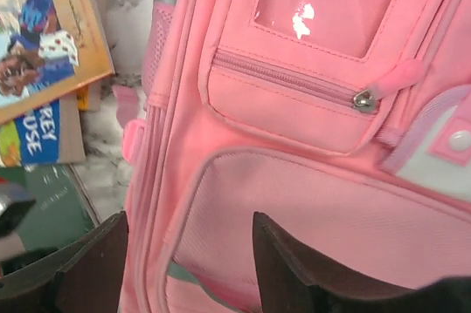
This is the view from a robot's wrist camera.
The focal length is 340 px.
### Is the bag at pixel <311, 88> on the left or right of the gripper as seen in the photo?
Right.

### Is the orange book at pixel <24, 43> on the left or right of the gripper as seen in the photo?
Left.

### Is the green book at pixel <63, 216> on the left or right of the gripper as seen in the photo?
Left.

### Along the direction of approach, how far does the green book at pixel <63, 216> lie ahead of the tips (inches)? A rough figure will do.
Around 5 in.

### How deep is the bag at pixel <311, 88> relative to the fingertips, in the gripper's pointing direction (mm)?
Around 83 mm.

